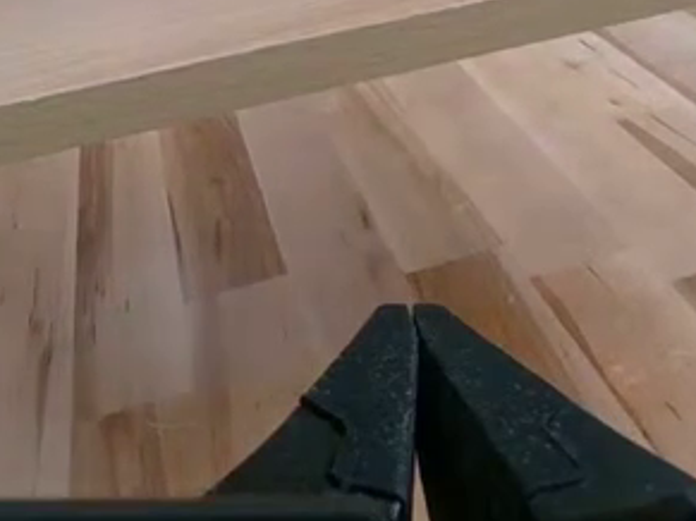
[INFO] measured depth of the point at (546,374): 269 millimetres
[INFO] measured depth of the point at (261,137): 416 millimetres
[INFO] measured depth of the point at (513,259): 316 millimetres
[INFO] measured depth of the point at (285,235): 346 millimetres
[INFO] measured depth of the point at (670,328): 278 millimetres
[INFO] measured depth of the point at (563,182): 352 millimetres
